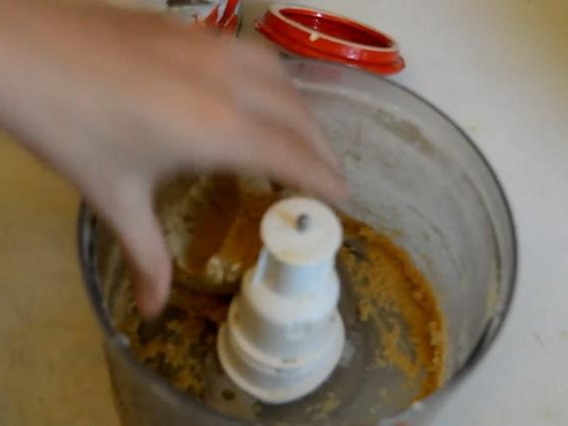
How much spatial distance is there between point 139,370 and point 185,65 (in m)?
0.11

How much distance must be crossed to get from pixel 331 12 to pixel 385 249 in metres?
0.16

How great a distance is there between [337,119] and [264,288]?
0.12 m

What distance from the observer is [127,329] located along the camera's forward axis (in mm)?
384

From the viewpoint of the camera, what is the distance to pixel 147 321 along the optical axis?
0.39 meters

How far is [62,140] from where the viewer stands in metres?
0.26

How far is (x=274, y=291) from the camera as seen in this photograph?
35 centimetres

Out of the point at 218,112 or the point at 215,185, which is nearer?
the point at 218,112

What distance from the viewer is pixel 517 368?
42 centimetres

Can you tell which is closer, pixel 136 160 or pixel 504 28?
pixel 136 160

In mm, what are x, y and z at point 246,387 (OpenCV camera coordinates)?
(-17, 78, 382)

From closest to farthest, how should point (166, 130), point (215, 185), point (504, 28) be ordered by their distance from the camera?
point (166, 130) < point (215, 185) < point (504, 28)

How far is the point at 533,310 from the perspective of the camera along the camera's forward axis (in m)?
0.44

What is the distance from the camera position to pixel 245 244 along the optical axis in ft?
1.31

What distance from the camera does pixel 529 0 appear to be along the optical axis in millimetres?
563

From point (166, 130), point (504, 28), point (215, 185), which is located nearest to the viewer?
point (166, 130)

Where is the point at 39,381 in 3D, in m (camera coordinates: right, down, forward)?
(-0.12, 0.08, 0.40)

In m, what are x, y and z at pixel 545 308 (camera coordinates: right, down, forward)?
(0.13, 0.05, 0.44)

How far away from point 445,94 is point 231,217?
0.58ft

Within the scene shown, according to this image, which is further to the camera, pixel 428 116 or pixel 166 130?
pixel 428 116

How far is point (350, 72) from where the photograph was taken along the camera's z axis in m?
0.41

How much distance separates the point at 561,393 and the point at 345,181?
150 mm

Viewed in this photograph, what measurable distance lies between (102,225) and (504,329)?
0.21 m
